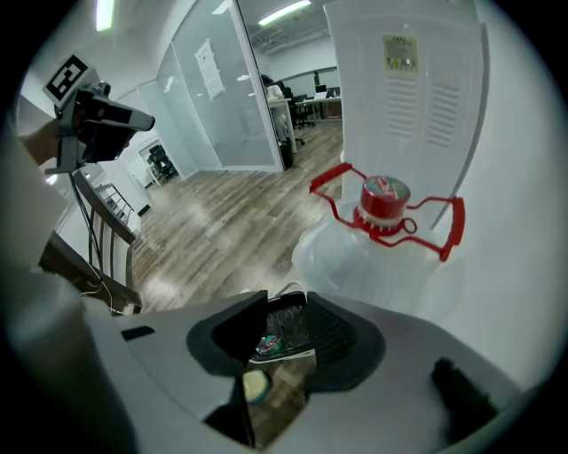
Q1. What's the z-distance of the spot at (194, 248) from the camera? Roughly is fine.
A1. 0.91 m

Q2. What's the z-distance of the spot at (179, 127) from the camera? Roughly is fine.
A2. 1.89 m

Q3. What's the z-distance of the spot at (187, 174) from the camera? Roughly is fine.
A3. 2.61 m

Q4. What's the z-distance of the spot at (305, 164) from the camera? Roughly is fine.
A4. 1.46 m

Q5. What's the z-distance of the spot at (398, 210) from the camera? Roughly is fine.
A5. 0.13 m

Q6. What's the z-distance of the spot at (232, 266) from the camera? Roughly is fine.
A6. 0.74 m

